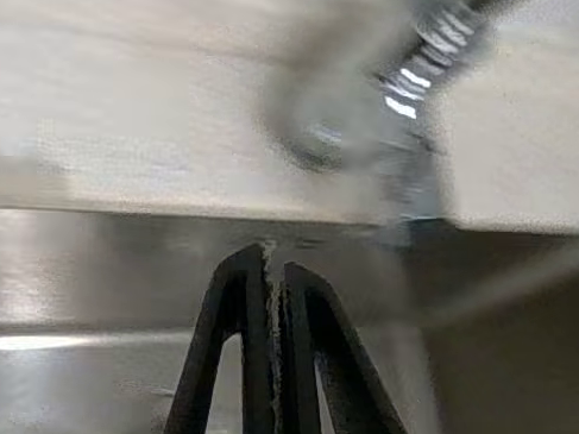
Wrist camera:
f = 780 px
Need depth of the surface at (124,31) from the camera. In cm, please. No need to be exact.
40
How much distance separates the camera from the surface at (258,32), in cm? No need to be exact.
43
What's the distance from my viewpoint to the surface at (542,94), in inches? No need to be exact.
22
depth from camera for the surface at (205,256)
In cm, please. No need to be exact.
42
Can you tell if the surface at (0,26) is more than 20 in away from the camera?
No
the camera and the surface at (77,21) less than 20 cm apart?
No
